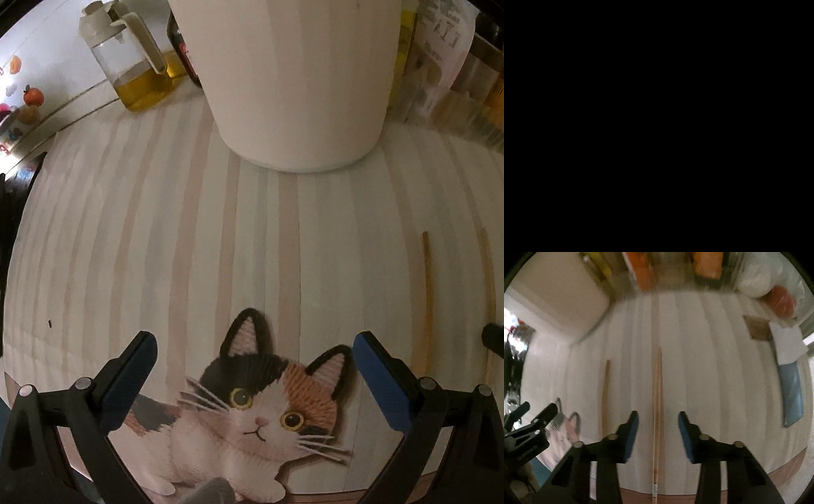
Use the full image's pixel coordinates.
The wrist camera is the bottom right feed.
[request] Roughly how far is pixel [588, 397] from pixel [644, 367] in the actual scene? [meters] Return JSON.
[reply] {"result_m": 0.101}
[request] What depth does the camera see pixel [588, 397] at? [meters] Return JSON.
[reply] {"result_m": 0.163}
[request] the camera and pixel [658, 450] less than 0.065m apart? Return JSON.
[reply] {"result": false}
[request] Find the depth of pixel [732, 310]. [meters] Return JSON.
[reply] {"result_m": 0.136}
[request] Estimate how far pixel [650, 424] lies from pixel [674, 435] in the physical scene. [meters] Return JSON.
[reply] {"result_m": 0.032}
